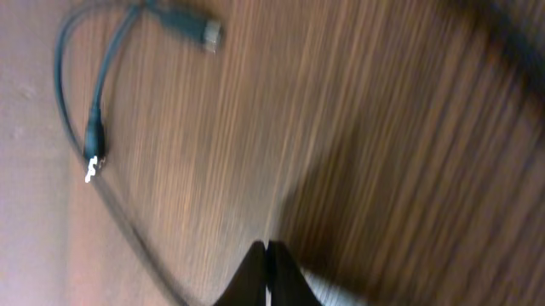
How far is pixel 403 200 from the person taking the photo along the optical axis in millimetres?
83

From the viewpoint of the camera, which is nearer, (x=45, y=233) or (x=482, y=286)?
(x=482, y=286)

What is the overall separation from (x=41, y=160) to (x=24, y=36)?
0.316 ft

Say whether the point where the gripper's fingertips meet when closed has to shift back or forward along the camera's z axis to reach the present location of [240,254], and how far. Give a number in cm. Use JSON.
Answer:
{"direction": "forward", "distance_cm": 2.9}

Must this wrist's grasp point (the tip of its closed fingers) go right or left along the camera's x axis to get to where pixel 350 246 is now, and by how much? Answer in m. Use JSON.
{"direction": "right", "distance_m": 0.027}

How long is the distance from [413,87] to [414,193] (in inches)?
1.22

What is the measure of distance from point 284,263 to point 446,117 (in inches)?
2.35

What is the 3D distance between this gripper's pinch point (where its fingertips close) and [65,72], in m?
0.230

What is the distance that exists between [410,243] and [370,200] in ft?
0.055

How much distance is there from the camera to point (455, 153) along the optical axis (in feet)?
0.247

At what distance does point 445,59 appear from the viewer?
75 mm

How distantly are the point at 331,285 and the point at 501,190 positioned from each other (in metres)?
0.059

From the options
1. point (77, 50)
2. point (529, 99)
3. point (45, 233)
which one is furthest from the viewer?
point (45, 233)

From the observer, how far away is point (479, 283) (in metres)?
0.073

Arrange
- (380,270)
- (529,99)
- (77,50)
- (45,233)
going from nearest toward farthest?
(529,99), (380,270), (77,50), (45,233)

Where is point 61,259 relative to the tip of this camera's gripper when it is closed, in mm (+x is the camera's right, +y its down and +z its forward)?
(-200, 69, 168)

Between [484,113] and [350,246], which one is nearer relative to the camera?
[484,113]

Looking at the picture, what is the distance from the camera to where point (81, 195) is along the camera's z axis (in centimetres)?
23.8

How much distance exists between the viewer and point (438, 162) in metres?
0.077

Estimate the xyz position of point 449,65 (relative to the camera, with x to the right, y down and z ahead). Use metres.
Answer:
(0.049, -0.024, 0.074)

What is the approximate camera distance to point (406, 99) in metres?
0.081

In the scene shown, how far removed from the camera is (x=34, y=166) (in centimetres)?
22.5

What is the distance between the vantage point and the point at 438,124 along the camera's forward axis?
77 millimetres

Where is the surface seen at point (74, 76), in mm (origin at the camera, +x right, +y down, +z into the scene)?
(-153, -60, 214)

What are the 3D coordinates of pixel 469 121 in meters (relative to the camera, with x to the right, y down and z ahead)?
(0.053, -0.008, 0.073)

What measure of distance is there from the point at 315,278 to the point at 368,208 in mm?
34

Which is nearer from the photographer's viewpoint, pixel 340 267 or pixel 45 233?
pixel 340 267
